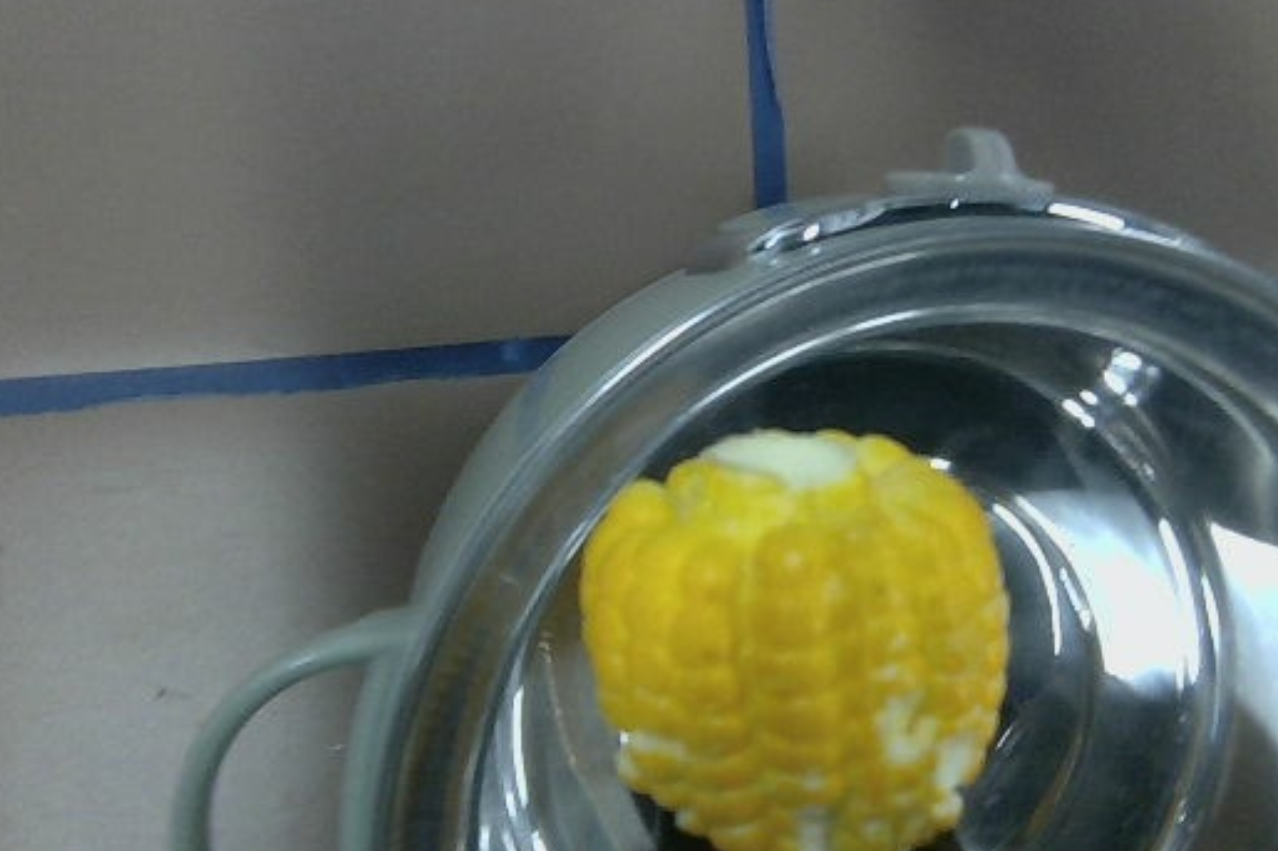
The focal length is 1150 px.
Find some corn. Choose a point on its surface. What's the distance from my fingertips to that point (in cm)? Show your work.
Where the fingertips would meet: pixel (793, 824), depth ≈ 16.0 cm
Corn: pixel (792, 604), depth ≈ 12.0 cm
Forward = object depth - fingertip depth = 12.0 - 16.0 = -4.0 cm
Right of the fingertips ≈ -0.3 cm
Down from the fingertips ≈ -3.7 cm
Total distance = √(forward² + right² + down²) = √((-4.0)² + (-0.3)² + (-3.7)²) = 5.5 cm
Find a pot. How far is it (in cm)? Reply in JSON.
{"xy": [1246, 554], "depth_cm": 27.9}
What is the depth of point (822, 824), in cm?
12.3
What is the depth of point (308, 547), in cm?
33.0
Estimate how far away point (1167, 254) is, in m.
0.229
